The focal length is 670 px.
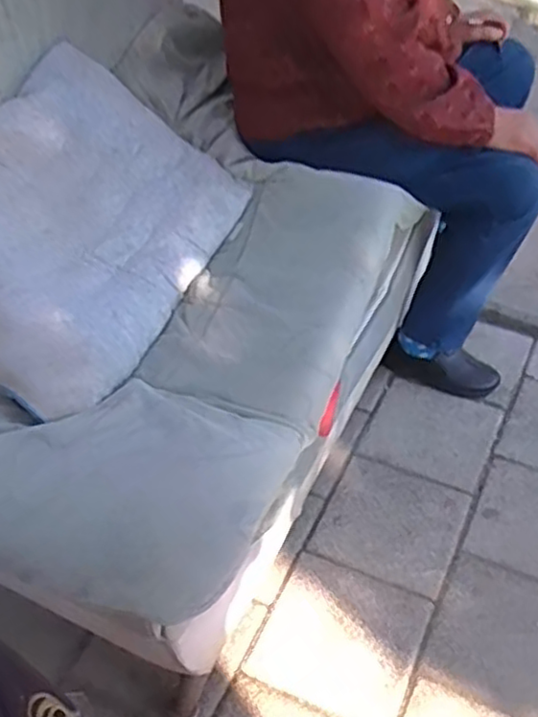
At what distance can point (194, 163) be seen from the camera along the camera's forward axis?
1.239 m

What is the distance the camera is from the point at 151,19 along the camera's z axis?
140.8 cm

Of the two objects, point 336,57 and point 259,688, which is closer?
point 259,688

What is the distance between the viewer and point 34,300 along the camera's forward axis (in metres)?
0.911

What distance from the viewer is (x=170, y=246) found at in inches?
45.51

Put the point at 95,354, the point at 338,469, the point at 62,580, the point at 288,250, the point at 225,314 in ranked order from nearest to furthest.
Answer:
the point at 62,580 < the point at 95,354 < the point at 225,314 < the point at 288,250 < the point at 338,469

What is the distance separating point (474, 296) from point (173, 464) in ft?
2.571

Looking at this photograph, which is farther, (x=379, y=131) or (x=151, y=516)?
(x=379, y=131)

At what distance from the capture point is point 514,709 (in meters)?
0.966

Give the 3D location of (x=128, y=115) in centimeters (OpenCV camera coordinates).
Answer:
(-24.2, -40.3, 122.0)

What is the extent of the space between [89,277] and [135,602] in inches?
22.69

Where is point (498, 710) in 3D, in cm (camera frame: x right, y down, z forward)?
(35.0, 53.6, 96.3)

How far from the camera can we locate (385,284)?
49.62 inches

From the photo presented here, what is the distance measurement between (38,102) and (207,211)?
31.4 centimetres

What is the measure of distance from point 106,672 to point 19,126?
879 millimetres

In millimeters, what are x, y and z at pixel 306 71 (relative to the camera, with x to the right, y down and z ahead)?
(60, -465, 1209)

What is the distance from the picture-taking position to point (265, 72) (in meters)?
1.254

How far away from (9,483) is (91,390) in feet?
0.562

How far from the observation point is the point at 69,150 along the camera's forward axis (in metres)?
1.141

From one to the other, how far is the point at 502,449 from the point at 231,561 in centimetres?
83.2

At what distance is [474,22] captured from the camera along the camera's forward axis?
141.6cm

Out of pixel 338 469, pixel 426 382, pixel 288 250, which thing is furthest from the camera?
pixel 426 382

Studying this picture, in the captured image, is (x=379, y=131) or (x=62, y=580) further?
(x=379, y=131)
